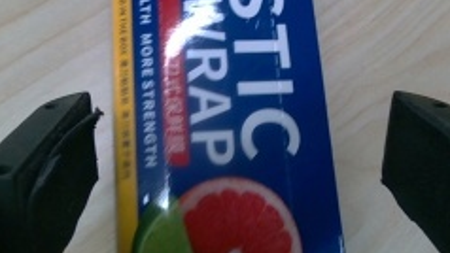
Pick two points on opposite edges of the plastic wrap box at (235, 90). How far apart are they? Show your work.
Real size ≈ 6.2 cm
Endpoints: (114, 93), (322, 88)
Apparent size = √((322 − 114)² + (93 − 88)²) = 208 px
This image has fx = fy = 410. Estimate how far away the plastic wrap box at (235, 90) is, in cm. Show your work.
Distance from the camera = focal length × real size ÷ apparent size = 410 × 6.2 ÷ 208 = 12.2 cm
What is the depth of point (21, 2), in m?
0.15
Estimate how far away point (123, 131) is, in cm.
11.5
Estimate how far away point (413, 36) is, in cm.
16.5
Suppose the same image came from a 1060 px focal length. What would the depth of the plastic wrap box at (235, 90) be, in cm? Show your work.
Distance from the camera = focal length × real size ÷ apparent size = 1060 × 6.2 ÷ 208 = 31.6 cm
